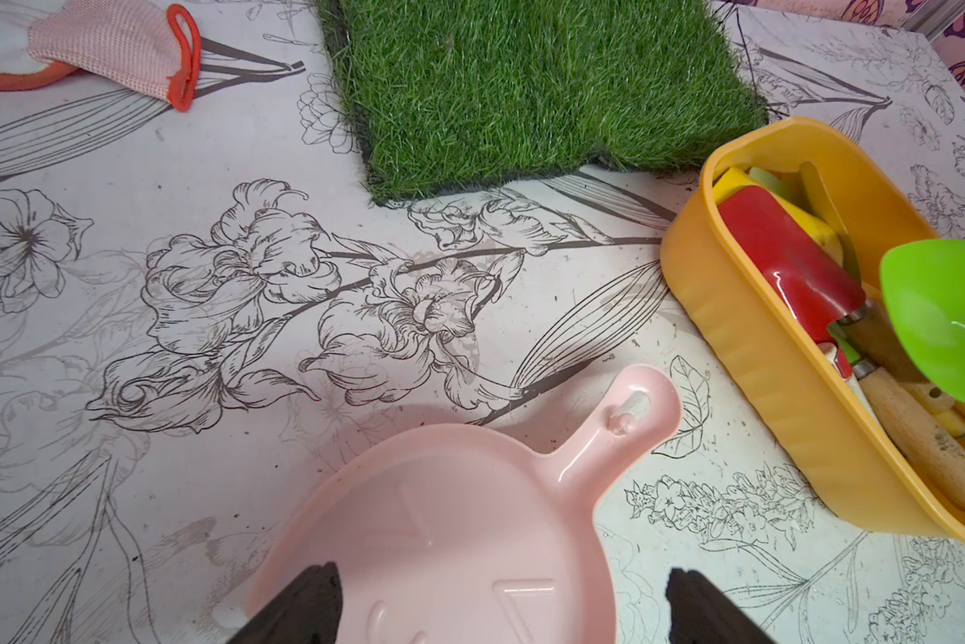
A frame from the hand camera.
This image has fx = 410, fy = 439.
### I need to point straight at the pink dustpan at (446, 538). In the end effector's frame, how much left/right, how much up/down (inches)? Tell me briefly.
It's 1.1 in to the left and 2.6 in down.

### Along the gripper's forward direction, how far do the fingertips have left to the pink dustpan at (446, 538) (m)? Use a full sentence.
The gripper's remaining advance to be level with the pink dustpan at (446, 538) is 0.072 m.

